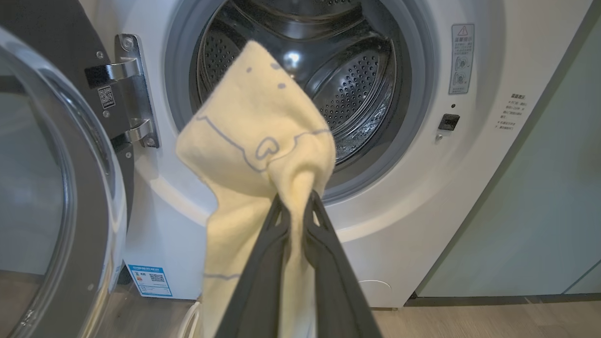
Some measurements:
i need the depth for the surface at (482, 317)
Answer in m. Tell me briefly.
In camera coordinates, the surface at (482, 317) has a depth of 0.608 meters.
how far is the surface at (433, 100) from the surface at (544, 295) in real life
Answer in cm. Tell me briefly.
The Euclidean distance from the surface at (544, 295) to the surface at (433, 100) measures 68.4 centimeters.
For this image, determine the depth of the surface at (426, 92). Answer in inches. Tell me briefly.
The surface at (426, 92) appears at a camera distance of 11.5 inches.
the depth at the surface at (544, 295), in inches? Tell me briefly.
Along the camera's viewing axis, the surface at (544, 295) is 23.4 inches out.
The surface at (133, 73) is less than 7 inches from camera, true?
no
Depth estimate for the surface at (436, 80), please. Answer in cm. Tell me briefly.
The range from the camera to the surface at (436, 80) is 28.5 centimeters.
